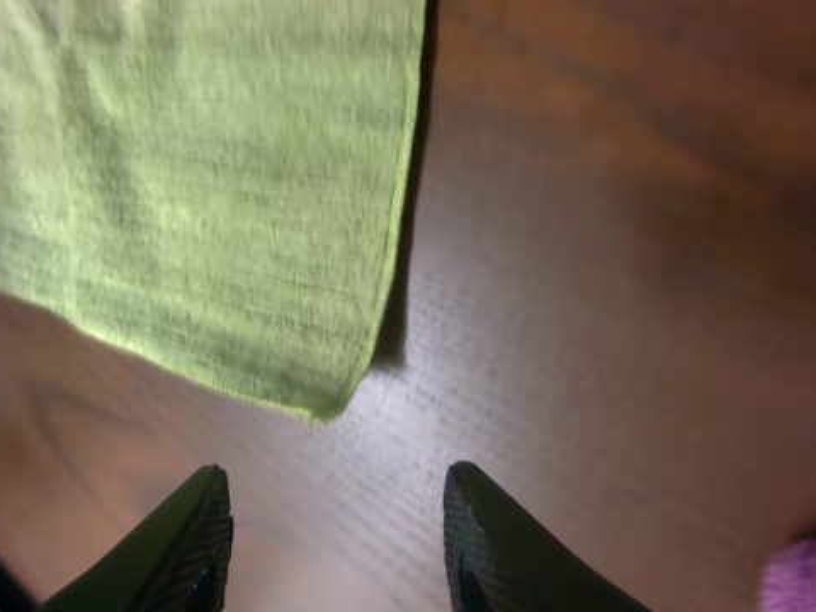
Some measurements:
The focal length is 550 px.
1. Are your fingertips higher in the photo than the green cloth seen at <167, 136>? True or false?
false
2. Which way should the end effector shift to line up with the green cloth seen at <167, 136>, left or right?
left
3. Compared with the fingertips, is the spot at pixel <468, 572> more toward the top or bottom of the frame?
bottom
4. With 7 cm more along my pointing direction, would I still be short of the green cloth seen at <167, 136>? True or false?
true
